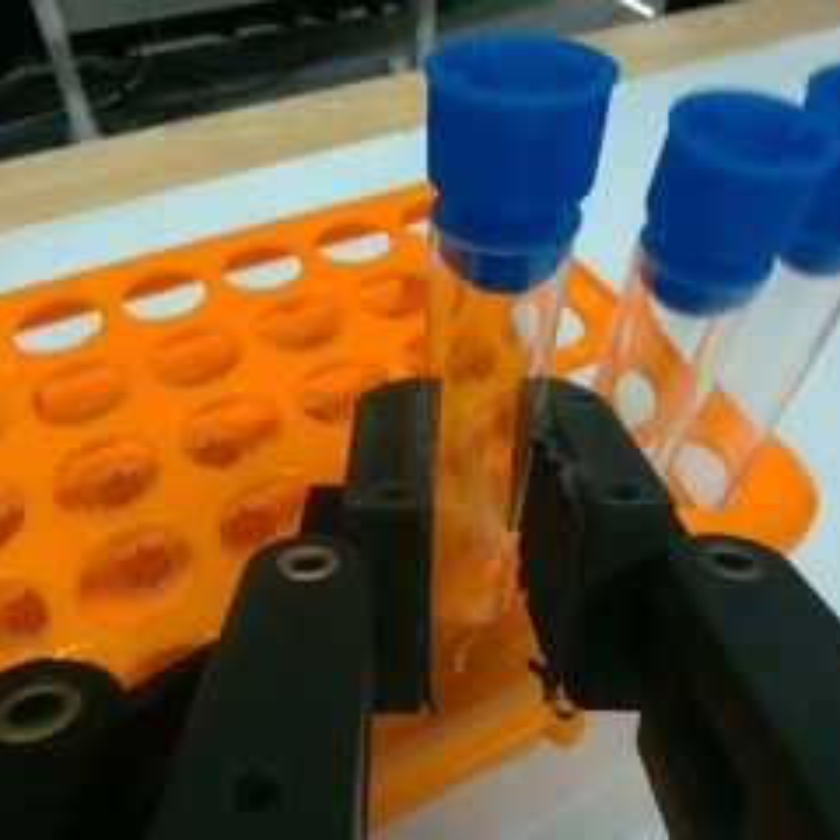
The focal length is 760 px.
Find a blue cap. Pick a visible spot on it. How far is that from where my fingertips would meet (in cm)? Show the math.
Where the fingertips would meet: at (467, 471), depth ≈ 11.4 cm
Blue cap: at (519, 85), depth ≈ 6.3 cm
Ahead = object depth - fingertip depth = 6.3 - 11.4 = -5.1 cm
Right of the fingertips ≈ 0.0 cm
Down from the fingertips ≈ -3.5 cm
Distance = √(ahead² + right² + down²) = √((-5.1)² + 0.0² + (-3.5)²) = 6.2 cm
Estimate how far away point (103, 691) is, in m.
0.06
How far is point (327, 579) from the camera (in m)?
0.07
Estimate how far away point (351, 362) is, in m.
0.15
